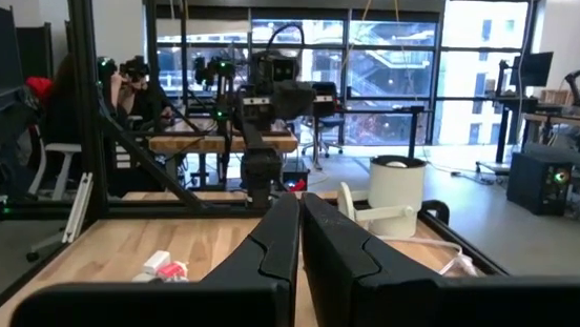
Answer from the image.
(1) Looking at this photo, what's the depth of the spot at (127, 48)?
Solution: 3.31m.
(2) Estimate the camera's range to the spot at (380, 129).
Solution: 4.69m.
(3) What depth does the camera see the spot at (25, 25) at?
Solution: 2.96m.
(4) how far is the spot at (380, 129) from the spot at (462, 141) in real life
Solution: 1.18m.
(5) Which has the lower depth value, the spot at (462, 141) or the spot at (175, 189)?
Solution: The spot at (175, 189).
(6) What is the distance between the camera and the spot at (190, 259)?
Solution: 0.59m.
